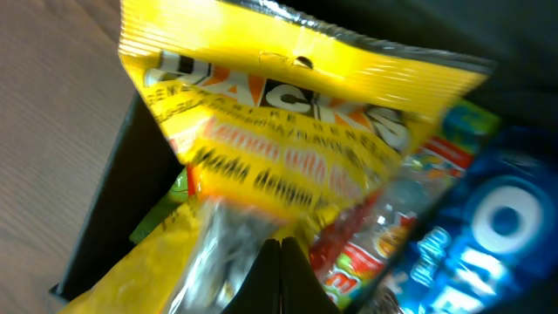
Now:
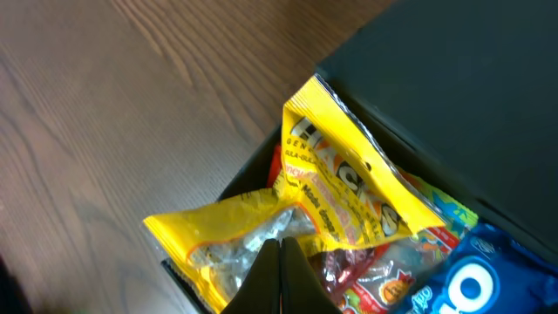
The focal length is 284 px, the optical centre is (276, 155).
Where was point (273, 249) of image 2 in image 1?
on the gripper
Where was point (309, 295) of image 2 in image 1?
on the gripper
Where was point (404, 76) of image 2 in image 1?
out of view
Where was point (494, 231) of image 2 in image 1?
[530, 133]
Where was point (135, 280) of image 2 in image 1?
hidden
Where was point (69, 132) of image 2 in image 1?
out of view
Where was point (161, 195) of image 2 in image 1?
[58, 181]
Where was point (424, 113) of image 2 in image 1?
out of view
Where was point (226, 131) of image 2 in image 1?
[118, 69]
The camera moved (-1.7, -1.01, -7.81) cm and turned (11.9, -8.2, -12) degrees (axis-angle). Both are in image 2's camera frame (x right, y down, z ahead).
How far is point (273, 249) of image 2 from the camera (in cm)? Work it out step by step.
Match in image 1: it moves with the camera, so can't triangulate
Estimated depth ≈ 8.2 cm
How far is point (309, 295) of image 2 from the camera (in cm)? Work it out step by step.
Match in image 1: it moves with the camera, so can't triangulate
Estimated depth ≈ 5.8 cm
